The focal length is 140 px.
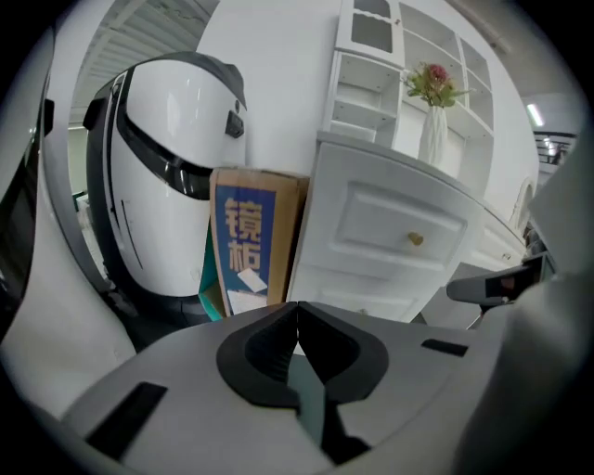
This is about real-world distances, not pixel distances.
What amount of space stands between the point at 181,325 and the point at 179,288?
9.12 inches

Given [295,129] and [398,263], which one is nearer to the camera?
[398,263]

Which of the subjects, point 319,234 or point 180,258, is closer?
point 319,234

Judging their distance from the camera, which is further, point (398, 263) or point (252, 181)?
point (398, 263)

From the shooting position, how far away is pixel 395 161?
0.569ft

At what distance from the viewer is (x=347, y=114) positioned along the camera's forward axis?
492 mm

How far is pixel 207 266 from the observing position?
323 millimetres

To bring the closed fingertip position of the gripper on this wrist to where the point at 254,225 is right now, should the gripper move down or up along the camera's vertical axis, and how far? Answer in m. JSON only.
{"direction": "up", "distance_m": 0.070}

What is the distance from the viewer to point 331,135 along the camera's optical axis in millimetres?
175

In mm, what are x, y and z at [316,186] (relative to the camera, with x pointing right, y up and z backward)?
(30, 75, -204)

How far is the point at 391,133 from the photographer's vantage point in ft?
1.42

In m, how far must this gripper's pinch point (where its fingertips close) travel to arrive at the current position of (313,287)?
0.20

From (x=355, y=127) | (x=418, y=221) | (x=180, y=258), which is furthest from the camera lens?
(x=355, y=127)

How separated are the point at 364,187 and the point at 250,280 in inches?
11.01

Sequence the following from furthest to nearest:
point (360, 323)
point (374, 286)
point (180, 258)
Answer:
point (180, 258) > point (374, 286) > point (360, 323)

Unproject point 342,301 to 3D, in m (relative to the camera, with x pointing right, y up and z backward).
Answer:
(0.110, -0.159, -0.308)

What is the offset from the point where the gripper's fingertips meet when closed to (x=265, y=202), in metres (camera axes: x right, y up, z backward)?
(-0.056, 0.104, -0.101)

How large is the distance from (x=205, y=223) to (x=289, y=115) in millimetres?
703

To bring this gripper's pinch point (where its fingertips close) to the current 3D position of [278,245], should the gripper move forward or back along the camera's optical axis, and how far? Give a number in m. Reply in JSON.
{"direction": "forward", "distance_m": 0.133}

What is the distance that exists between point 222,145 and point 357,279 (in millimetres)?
540

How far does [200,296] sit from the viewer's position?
0.35 m

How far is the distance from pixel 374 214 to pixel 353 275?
0.13 meters

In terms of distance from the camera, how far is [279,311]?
90mm

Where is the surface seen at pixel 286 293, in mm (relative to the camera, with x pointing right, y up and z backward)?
(-25, -140, -324)

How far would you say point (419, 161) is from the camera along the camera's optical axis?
0.17 meters

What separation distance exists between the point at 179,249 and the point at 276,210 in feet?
1.13

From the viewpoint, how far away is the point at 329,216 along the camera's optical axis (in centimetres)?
22.2
